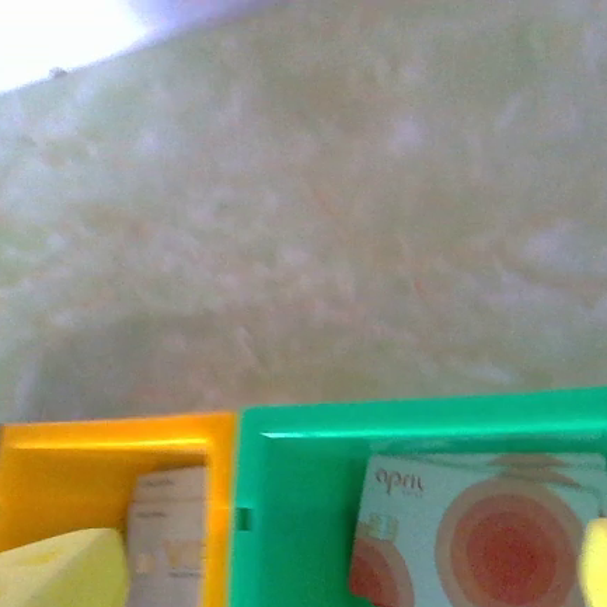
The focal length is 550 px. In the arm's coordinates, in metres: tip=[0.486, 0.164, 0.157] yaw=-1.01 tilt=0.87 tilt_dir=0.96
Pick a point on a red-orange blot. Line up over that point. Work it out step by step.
Red-orange blot: pixel (481, 547)
Where the gripper would land: (495, 541)
Offset right in the image: about -0.005 m
Offset up in the image: about -0.002 m
Image right, in the arm's axes = (cos(yaw), sin(yaw)) = (cos(-1.01), sin(-1.01)) = (0.532, -0.847)
Image up, in the arm's axes = (-sin(yaw), cos(yaw)) = (0.847, 0.532)
Move = offset right * image right + offset up * image up = -0.005 * (0.532, -0.847) + (-0.002) * (0.847, 0.532) = (-0.004, 0.003) m
Goal = tip + move = (0.486, 0.164) + (-0.004, 0.003) = (0.482, 0.167) m
Length of the move = sqrt((-0.004)^2 + 0.003^2) = 0.005 m
Lined up already (within 0.02 m)? 0.005 < 0.02, so yes
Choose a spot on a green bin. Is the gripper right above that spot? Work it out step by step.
Green bin: pixel (453, 414)
Where the gripper would land: (495, 541)
Offset right in the image: about 0.004 m
Offset up in the image: about 0.034 m
Image right, in the arm's axes = (cos(yaw), sin(yaw)) = (cos(-1.01), sin(-1.01)) = (0.532, -0.847)
Image up, in the arm's axes = (-sin(yaw), cos(yaw)) = (0.847, 0.532)
Move = offset right * image right + offset up * image up = 0.004 * (0.532, -0.847) + 0.034 * (0.847, 0.532) = (0.031, 0.015) m
Goal = tip + move = (0.486, 0.164) + (0.031, 0.015) = (0.517, 0.179) m
Length of the move = sqrt(0.031^2 + 0.015^2) = 0.034 m
Lined up (within 0.02 m)? 0.034 >= 0.02, so no
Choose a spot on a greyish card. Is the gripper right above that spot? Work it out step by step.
Greyish card: pixel (166, 554)
Where the gripper would land: (495, 541)
Offset right in the image: about -0.151 m
Offset up in the image: about -0.003 m
Image right, in the arm's axes = (cos(yaw), sin(yaw)) = (cos(-1.01), sin(-1.01)) = (0.532, -0.847)
Image up, in the arm's axes = (-sin(yaw), cos(yaw)) = (0.847, 0.532)
Move = offset right * image right + offset up * image up = -0.151 * (0.532, -0.847) + (-0.003) * (0.847, 0.532) = (-0.083, 0.126) m
Goal = tip + move = (0.486, 0.164) + (-0.083, 0.126) = (0.403, 0.290) m
Length of the move = sqrt((-0.083)^2 + 0.126^2) = 0.151 m
Lined up (within 0.02 m)? 0.151 >= 0.02, so no
